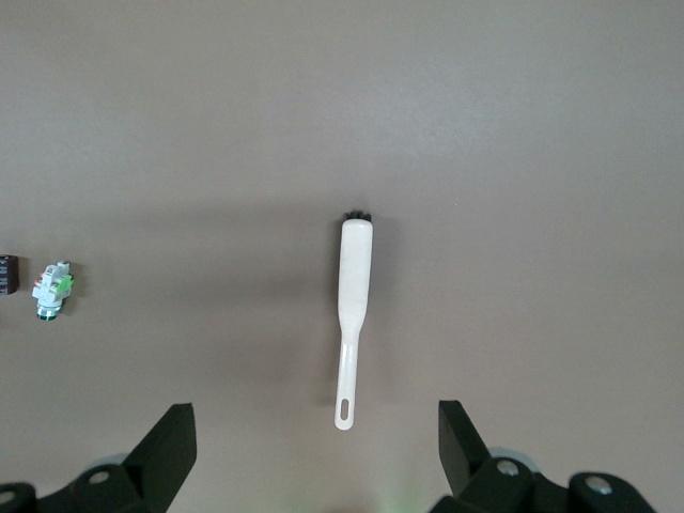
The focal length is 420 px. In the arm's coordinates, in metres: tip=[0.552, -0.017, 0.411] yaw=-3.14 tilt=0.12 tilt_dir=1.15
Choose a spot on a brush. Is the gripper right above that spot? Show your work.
Brush: at (357, 229)
Spot straight below the gripper: (347, 240)
Error right in the image ≈ 0.013 m
Error up in the image ≈ 0.016 m
Image right, in the arm's axes = (cos(yaw), sin(yaw)) = (cos(-3.14), sin(-3.14)) = (-1.000, -0.002)
Image up, in the arm's axes = (-sin(yaw), cos(yaw)) = (0.002, -1.000)
Move = error right · image right + error up · image up = 0.013 · (-1.000, -0.002) + 0.016 · (0.002, -1.000) = (-0.013, -0.016) m
New position = tip + move = (0.552, -0.017) + (-0.013, -0.016) = (0.539, -0.033) m
Length of the move = √((-0.013)² + (-0.016)²) = 0.021 m
Lined up (within 0.02 m)? 0.021 ≥ 0.02, so no
